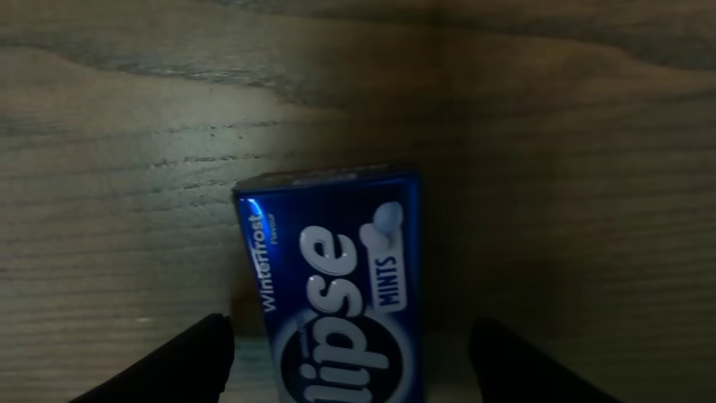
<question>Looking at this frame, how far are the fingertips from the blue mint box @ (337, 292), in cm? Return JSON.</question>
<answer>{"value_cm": 1.7}</answer>
